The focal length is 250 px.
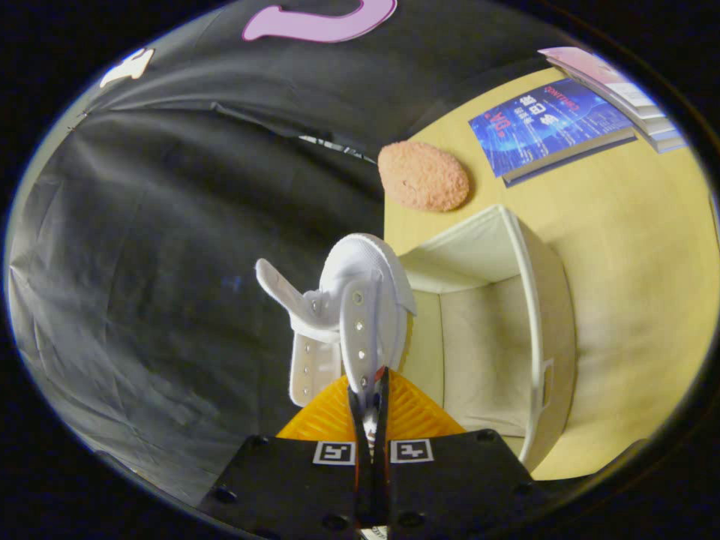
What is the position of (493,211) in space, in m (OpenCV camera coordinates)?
(0.091, -0.047, 0.148)

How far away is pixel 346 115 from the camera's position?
1.840ft

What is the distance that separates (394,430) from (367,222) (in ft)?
2.161

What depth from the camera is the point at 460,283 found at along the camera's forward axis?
1.011 ft

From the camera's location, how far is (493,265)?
0.240 meters

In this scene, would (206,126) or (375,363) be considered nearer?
(375,363)

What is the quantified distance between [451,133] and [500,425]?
61.6 centimetres

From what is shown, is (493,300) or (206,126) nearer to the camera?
(493,300)

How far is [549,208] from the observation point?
24.8cm

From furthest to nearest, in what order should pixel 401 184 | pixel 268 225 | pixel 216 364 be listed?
pixel 268 225
pixel 216 364
pixel 401 184

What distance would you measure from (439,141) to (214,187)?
53.7 cm

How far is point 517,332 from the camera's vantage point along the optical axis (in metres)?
0.254

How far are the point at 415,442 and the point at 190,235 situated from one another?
1.938ft

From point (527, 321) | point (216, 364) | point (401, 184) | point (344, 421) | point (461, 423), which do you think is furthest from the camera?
point (216, 364)

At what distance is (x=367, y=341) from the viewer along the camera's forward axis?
0.128 m

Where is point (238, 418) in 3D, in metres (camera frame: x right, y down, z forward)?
(-0.302, 0.403, 0.435)

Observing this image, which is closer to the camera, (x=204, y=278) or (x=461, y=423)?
(x=461, y=423)

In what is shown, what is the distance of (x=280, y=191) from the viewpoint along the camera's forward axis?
579 mm

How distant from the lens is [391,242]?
1.754ft

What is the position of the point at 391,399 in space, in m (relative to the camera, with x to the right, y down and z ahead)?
(0.015, 0.070, 0.101)

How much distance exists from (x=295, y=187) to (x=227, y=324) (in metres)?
0.420

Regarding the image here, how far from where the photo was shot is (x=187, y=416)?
0.371 m

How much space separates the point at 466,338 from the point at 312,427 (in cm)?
29.4
